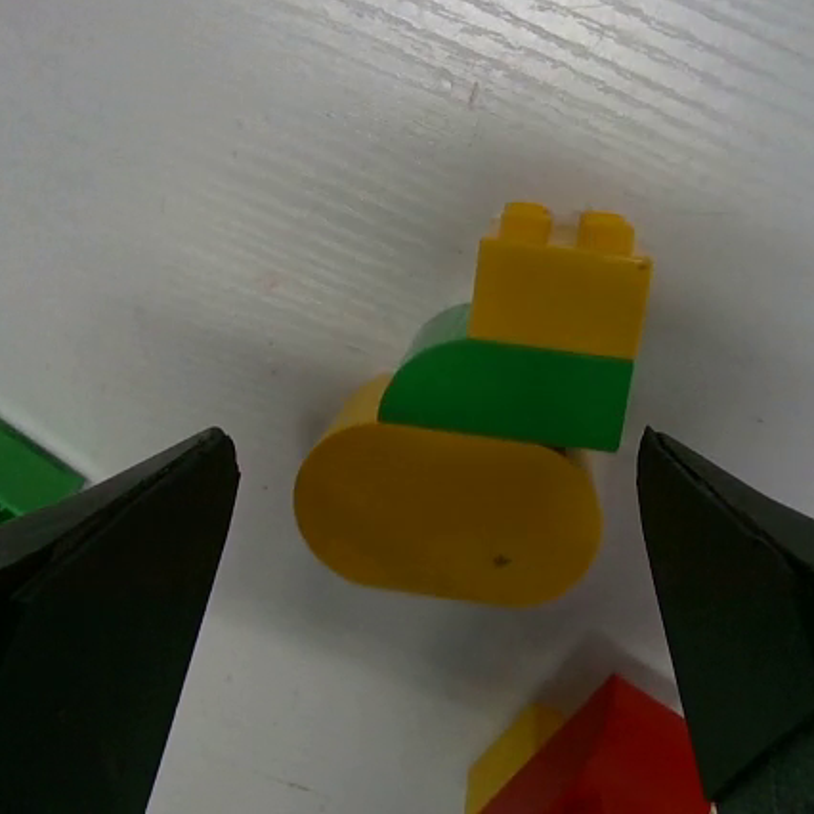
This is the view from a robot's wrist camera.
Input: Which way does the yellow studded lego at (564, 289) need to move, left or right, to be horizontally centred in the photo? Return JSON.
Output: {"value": "left"}
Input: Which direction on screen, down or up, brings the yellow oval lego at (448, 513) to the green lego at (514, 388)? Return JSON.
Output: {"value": "up"}
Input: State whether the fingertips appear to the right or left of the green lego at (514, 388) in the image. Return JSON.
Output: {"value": "left"}
